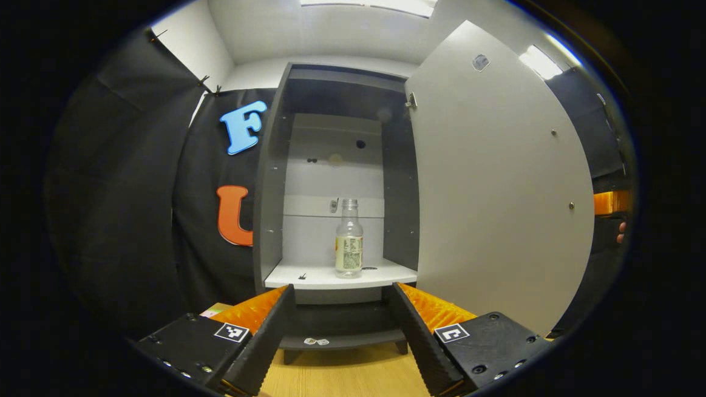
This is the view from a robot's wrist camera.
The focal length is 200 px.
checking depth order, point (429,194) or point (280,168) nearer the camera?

Point (429,194).

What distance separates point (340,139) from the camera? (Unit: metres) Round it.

About 0.63 m.

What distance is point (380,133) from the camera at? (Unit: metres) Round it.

About 0.66 m.

